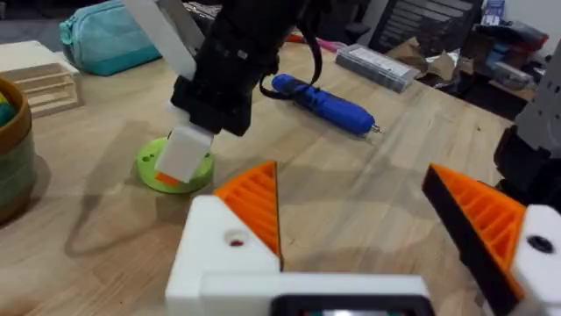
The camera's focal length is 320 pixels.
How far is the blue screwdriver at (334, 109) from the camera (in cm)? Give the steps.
Physical size ~ 22.0 cm
Endpoints: (274, 79), (380, 132)
Size in the image = sqrt((380 - 274)**2 + (132 - 79)**2) = 119 px
Distance from the camera = focal length * physical size / size in the image = 320 * 22.0 / 119 = 59.2 cm
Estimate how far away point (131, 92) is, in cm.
50.9
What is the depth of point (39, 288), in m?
0.257
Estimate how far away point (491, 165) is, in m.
0.595
